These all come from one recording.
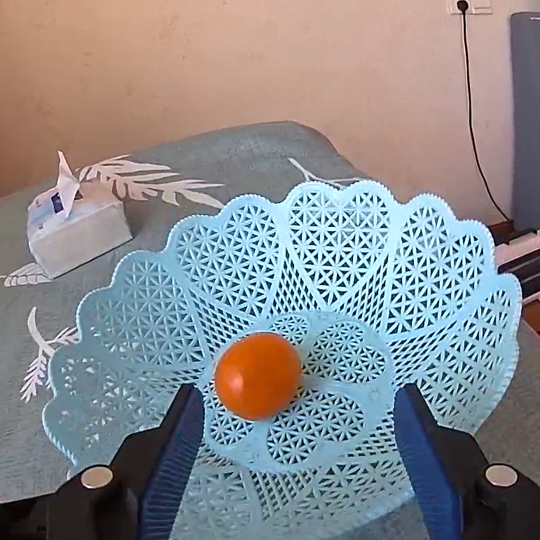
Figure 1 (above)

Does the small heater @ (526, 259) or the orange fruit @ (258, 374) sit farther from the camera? the small heater
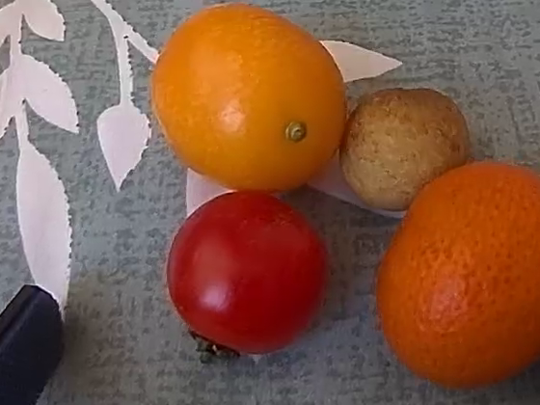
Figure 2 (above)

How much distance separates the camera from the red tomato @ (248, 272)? 9.5 centimetres
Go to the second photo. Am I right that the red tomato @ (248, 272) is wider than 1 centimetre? yep
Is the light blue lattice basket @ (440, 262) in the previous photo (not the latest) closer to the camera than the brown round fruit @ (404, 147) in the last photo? nope
